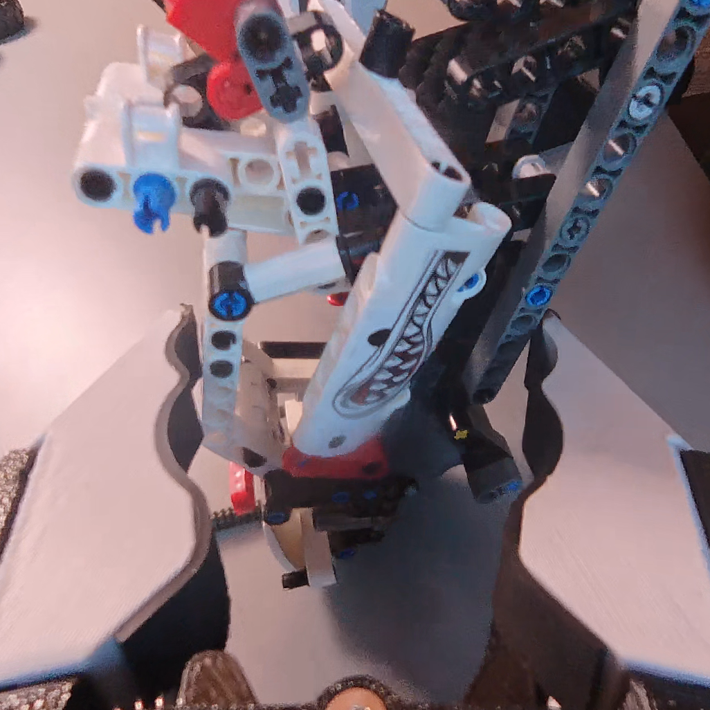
the spot at pixel [435, 546] z distance from camera: 0.184 meters
the spot at pixel [34, 593] z distance from camera: 0.068 meters
the spot at pixel [285, 510] z distance from camera: 0.128 meters
the spot at pixel [542, 93] z distance from camera: 0.094 meters
the spot at pixel [12, 183] z distance from camera: 0.333 meters
the spot at pixel [293, 603] z distance from camera: 0.177 meters
the spot at pixel [684, 145] range from camera: 0.305 meters
line length the spot at pixel [684, 145] to the spot at pixel [435, 546]: 0.267 meters
